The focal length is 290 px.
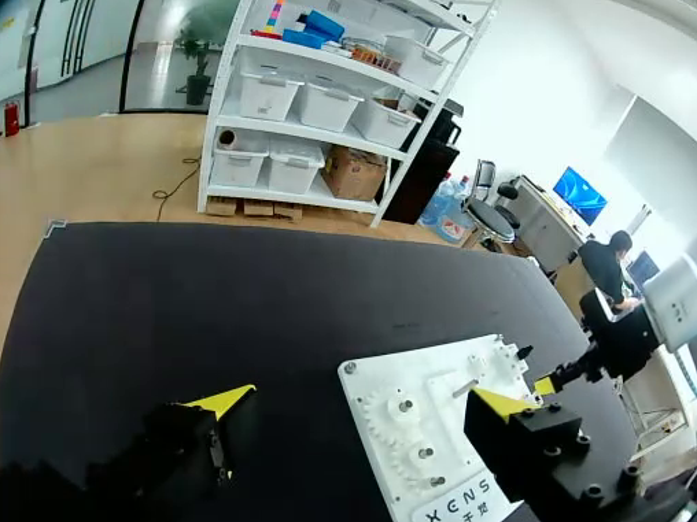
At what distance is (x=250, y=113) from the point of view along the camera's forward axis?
1.136 meters

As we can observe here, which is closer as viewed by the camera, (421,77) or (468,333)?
(468,333)

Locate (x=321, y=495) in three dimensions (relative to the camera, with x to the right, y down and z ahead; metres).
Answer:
(-0.026, 0.199, 0.187)

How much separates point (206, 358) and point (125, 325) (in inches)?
3.79

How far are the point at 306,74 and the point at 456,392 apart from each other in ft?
5.357

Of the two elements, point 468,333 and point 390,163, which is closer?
point 468,333

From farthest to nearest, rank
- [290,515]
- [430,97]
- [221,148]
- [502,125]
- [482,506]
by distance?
[502,125] → [430,97] → [221,148] → [482,506] → [290,515]

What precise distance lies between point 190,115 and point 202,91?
0.263 meters

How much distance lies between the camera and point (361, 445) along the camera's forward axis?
235mm

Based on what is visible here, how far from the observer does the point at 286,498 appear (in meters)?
0.175

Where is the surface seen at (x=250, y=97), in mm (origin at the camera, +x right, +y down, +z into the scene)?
(-435, -727, 1079)

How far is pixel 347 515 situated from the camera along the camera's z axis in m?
0.177

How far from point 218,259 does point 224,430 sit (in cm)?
29.7

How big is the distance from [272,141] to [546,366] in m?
1.513

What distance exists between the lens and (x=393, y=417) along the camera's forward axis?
26.2 cm

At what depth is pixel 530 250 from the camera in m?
2.790

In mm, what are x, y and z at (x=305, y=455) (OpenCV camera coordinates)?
(-40, 170, 210)

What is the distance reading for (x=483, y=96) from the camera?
202.0cm

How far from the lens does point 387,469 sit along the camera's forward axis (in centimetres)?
21.8

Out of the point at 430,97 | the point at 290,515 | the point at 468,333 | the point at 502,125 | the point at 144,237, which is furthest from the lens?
the point at 502,125

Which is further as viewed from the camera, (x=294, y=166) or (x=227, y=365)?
(x=294, y=166)

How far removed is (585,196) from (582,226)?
1.268ft

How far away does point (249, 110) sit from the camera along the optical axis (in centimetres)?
112.3
